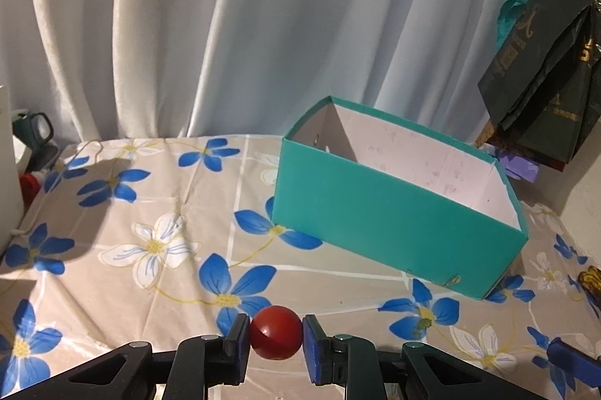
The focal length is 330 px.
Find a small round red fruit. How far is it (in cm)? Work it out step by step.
Location: (276, 327)
Opposite edges: (275, 305), (275, 359)
Apparent size = 359 - 305 = 54 px
Actual size: about 2.3 cm
Distance = focal length * actual size / apparent size = 330 * 2.3 / 54 = 14.1 cm
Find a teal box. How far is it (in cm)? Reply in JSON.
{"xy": [395, 191], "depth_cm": 30.0}
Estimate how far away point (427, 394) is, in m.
0.07
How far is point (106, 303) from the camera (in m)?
0.28
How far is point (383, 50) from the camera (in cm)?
49.5
